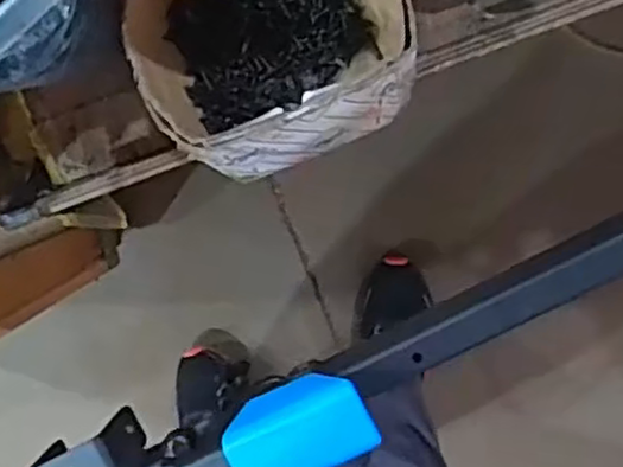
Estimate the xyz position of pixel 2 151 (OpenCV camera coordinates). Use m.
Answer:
(-0.231, -0.062, 0.601)

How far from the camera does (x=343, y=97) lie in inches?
18.20

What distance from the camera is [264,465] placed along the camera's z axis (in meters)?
0.302

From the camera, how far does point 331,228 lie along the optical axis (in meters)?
1.244

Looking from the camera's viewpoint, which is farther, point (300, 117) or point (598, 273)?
point (300, 117)

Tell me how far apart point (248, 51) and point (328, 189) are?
0.695m

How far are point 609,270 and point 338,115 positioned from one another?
0.206 meters

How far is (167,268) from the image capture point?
1278 millimetres

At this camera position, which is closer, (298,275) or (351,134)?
(351,134)

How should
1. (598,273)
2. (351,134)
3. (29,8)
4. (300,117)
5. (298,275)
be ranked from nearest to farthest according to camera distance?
(598,273) → (29,8) → (300,117) → (351,134) → (298,275)

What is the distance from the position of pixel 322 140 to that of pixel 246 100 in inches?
2.64

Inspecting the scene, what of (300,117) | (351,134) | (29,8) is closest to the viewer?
(29,8)

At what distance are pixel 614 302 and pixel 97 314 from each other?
790 millimetres

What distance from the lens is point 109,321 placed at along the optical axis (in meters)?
1.273

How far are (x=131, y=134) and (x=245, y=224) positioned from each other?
67.3 cm

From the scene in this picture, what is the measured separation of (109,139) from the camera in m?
0.599

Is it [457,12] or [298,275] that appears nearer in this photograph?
[457,12]

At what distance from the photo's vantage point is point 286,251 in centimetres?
126.5

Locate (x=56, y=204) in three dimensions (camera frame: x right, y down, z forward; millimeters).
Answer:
(-181, -21, 573)

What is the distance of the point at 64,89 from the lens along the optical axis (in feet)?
1.915

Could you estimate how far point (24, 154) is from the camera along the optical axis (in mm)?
590

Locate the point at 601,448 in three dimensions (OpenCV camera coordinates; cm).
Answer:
(44.2, 32.7, 130.7)

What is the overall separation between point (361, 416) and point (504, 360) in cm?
118.0
